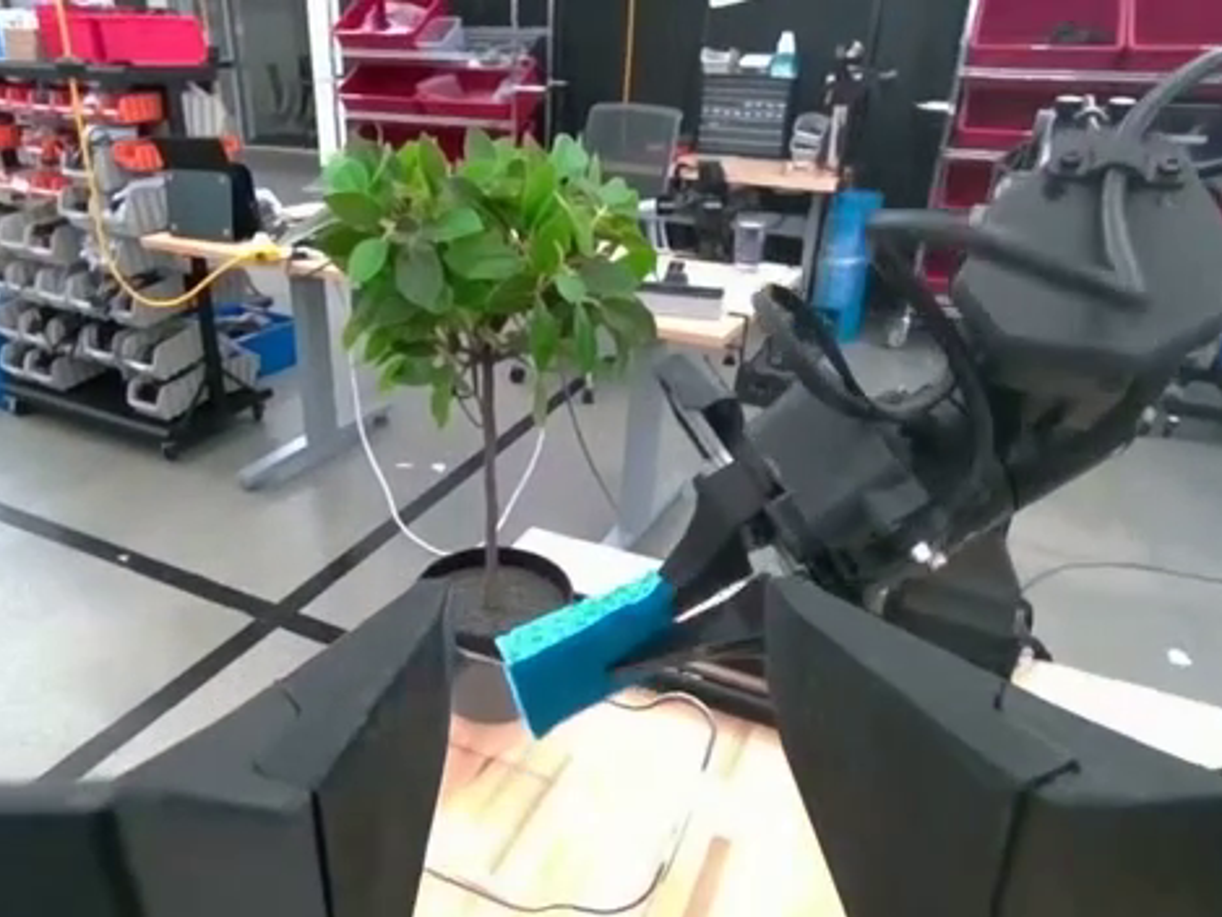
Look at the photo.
Q1. Before I go further, how long is the blue sponge at <564, 649> in cm?
A1. 7 cm

Q2. Is the blue sponge at <564, 649> small enough across to fit a 7 cm opening? Yes or no?
A2. Yes

Q3. Now find how far the bottle at <782, 63> is from the blue sponge at <564, 649>. Use cm.
A3. 494 cm

Q4. Which of the bottle at <782, 63> and the blue sponge at <564, 649> is at the greater distance from the camera?
A4. The bottle

